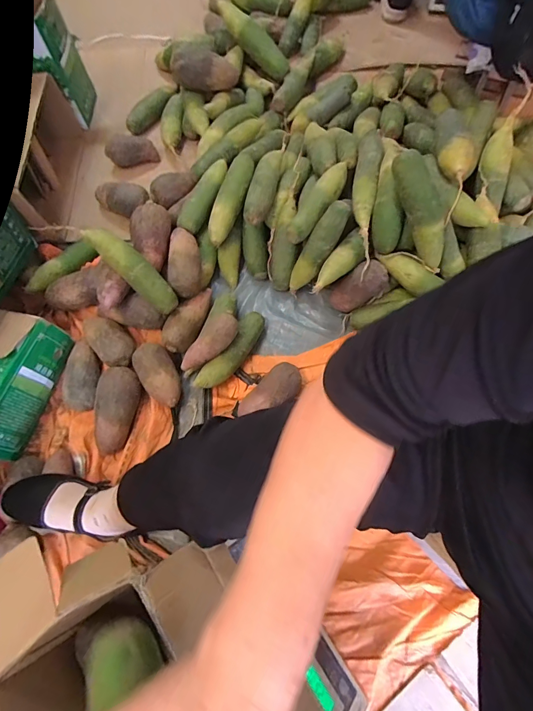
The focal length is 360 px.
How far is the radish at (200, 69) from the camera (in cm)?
87.9
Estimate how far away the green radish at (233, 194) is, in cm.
76.6
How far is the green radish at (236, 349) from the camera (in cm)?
74.1
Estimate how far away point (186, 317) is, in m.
0.73
